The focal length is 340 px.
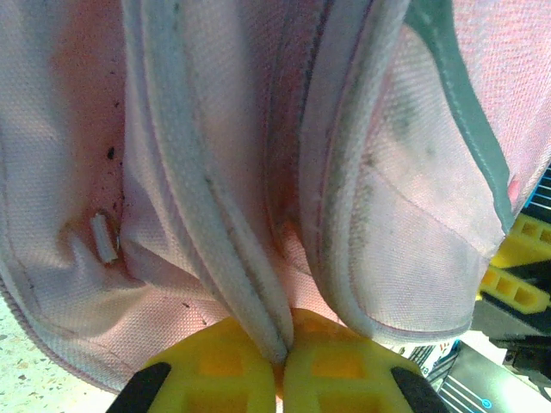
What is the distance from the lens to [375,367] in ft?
0.203

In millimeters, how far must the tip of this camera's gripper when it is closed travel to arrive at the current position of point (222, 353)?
28

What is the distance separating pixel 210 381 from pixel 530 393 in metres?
0.865

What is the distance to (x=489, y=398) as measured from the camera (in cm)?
70.8

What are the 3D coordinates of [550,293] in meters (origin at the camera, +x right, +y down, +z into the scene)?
(0.175, 0.056, 0.211)

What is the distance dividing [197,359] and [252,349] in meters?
0.011

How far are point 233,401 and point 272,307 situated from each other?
0.063 ft

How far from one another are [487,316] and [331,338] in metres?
0.193

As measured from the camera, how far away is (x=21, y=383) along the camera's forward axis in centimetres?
15.6

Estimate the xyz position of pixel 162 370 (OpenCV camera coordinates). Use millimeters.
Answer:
(-21, 30, 61)

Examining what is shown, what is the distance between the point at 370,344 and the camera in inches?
2.77

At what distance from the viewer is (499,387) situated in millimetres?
697

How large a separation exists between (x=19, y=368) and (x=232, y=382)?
0.151 meters

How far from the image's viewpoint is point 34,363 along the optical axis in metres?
0.156

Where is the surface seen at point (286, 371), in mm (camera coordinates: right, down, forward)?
(2, 30, 61)

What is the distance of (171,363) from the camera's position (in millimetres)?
64

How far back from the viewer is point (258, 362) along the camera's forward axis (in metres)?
0.064

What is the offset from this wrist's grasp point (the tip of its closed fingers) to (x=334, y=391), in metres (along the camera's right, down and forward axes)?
(0.009, -0.002, -0.036)

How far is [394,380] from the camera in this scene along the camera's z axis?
58mm
